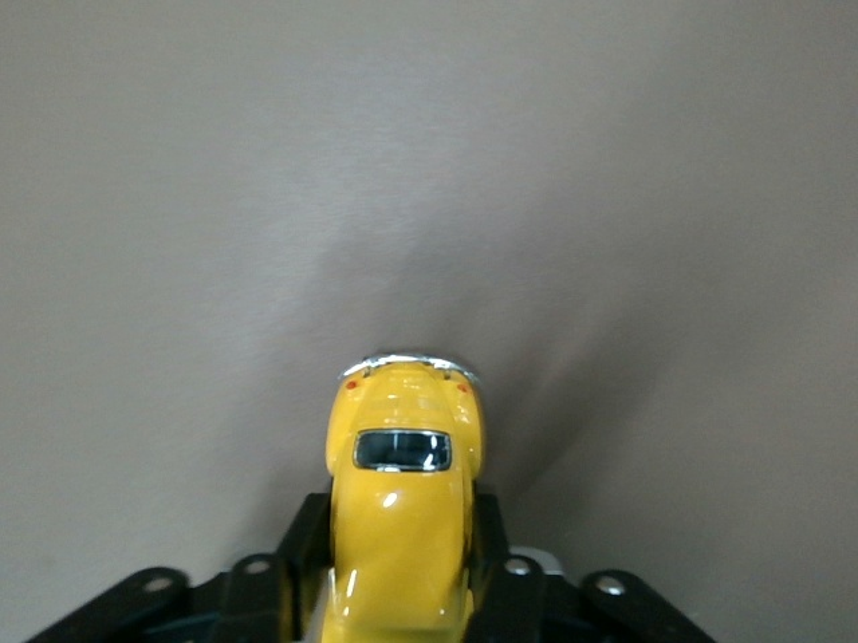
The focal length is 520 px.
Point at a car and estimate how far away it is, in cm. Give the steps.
Location: (404, 449)
Edges: (331, 497), (472, 500)
Apparent size = sqrt((472 - 331)^2 + (500 - 497)^2) = 141 px
Actual size ≈ 3.7 cm
Distance = focal length * actual size / apparent size = 520 * 3.7 / 141 = 13.6 cm
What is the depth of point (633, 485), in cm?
16.9
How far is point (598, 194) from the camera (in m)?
0.164
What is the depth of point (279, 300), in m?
0.163
